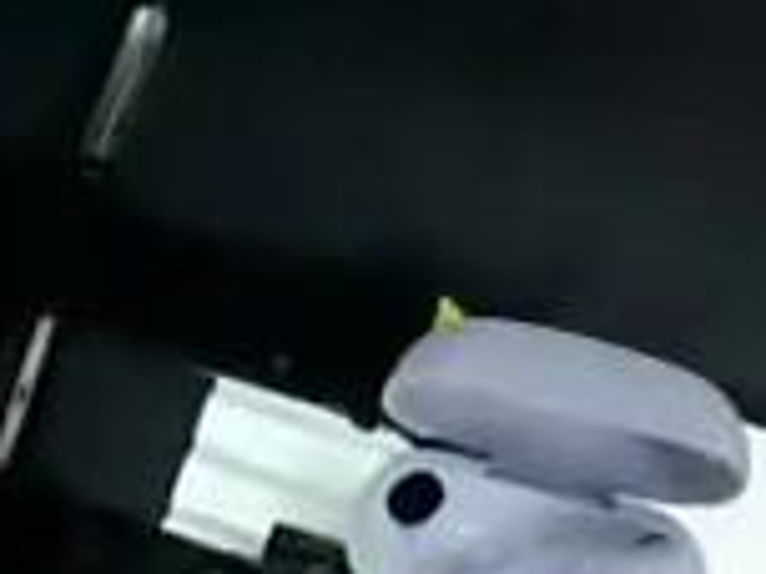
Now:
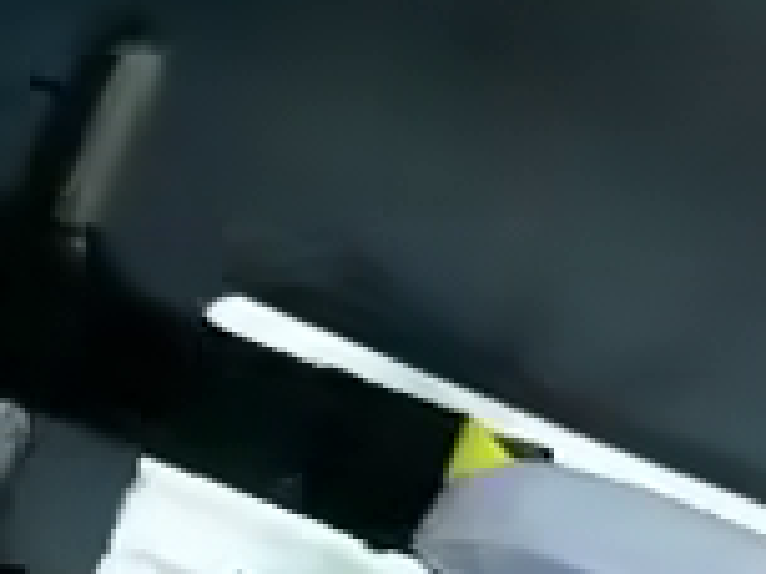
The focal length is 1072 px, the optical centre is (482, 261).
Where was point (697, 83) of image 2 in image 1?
[699, 45]
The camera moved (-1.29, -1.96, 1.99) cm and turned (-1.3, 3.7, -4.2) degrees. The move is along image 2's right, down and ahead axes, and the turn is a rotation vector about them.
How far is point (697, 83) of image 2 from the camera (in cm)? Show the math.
In image 1: (699, 45)
Lens distortion: too large to triangulate
Estimated depth ≈ 33.5 cm
